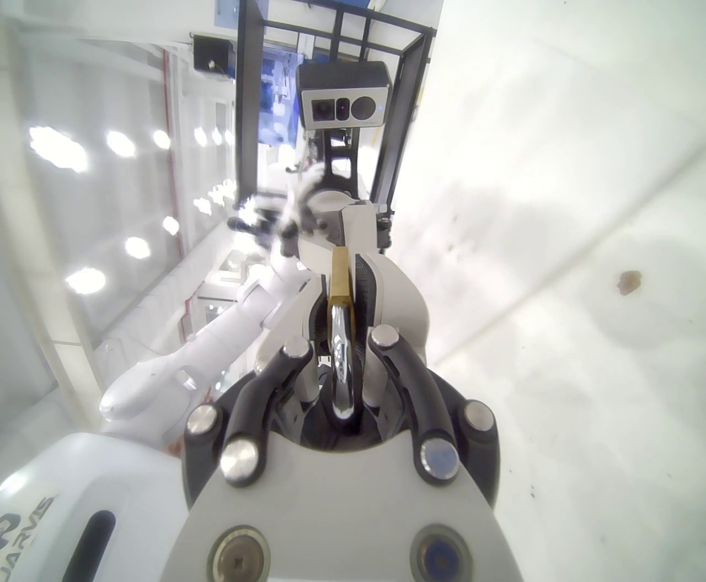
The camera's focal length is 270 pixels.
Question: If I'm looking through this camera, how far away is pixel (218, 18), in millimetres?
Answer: About 2754 mm.

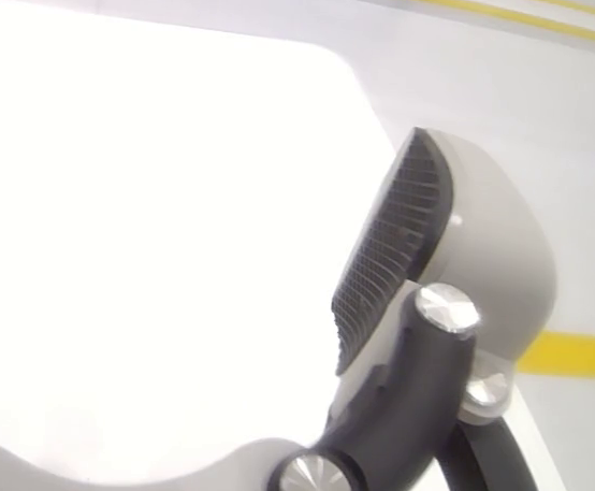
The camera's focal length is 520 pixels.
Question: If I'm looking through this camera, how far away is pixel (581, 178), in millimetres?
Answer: About 1816 mm.

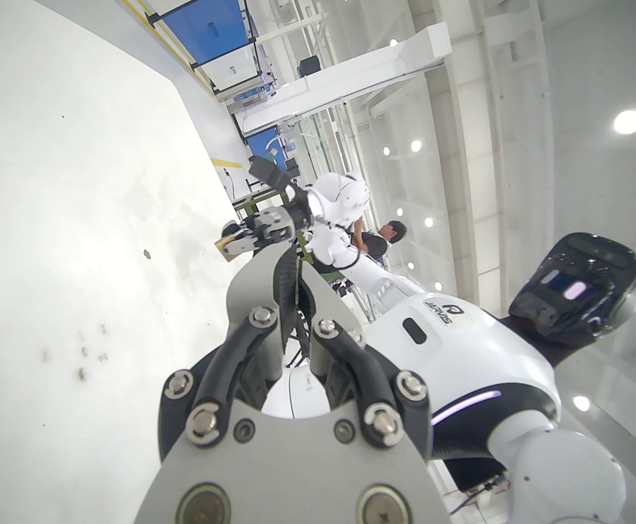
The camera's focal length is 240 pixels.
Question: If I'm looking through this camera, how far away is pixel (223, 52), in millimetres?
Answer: About 3566 mm.

